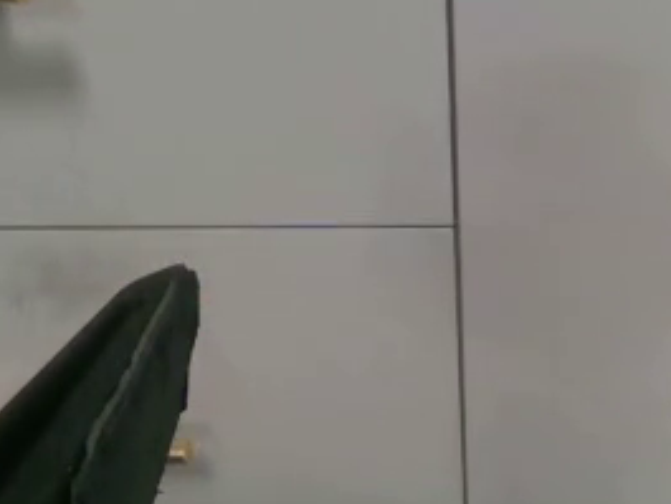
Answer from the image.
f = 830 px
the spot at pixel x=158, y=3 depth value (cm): 29.1
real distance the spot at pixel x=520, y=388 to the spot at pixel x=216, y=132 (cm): 18.5
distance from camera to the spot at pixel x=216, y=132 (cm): 32.0
